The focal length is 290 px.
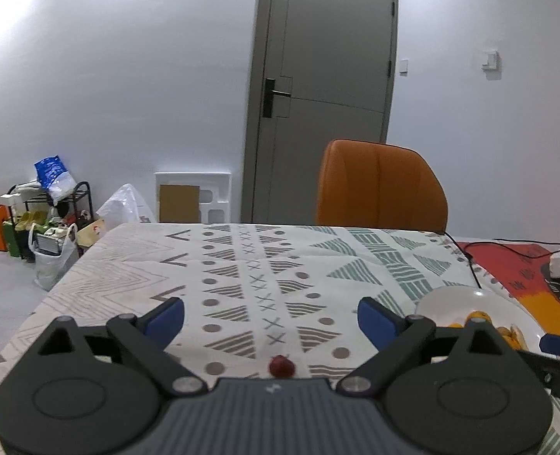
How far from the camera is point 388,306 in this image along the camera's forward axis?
1.098 feet

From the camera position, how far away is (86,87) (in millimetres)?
1274

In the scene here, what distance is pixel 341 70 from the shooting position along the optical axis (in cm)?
150.4

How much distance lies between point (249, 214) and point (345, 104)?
90.1 cm

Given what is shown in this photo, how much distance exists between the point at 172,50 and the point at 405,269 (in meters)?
1.596

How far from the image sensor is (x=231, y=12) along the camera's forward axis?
1272 millimetres

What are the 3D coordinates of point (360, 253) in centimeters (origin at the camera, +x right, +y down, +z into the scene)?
(13.1, 4.2, 45.9)

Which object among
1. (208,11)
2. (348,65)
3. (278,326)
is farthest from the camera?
(348,65)

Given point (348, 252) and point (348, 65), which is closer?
point (348, 252)

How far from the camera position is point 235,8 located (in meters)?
1.265

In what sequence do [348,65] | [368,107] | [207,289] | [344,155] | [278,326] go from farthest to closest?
1. [368,107]
2. [348,65]
3. [344,155]
4. [207,289]
5. [278,326]

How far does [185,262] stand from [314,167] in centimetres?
142.6

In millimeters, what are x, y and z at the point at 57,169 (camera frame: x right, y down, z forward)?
(-1357, -362, 1344)

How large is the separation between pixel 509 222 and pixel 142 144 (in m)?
1.840

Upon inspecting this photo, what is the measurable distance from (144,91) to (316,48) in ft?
3.334

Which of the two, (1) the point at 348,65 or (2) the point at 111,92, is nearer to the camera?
(2) the point at 111,92

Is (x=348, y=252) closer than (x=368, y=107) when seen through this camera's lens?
Yes

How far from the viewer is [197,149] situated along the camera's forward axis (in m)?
1.566

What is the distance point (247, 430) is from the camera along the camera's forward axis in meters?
0.045

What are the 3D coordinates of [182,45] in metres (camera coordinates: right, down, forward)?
(-0.534, -1.021, 1.308)

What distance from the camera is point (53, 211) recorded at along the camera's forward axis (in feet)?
4.478

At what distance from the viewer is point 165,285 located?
1.089 feet

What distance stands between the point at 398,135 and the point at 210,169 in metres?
1.139
